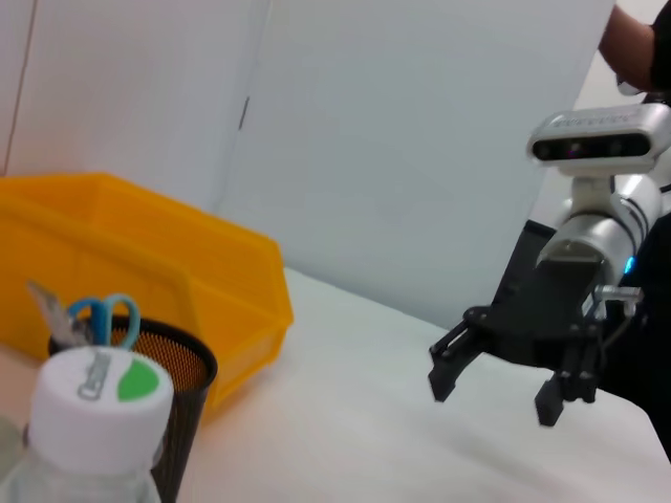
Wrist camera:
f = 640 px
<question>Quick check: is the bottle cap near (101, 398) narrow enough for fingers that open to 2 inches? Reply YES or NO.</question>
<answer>YES</answer>
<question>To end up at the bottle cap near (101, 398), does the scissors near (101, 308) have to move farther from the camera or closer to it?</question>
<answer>Closer</answer>
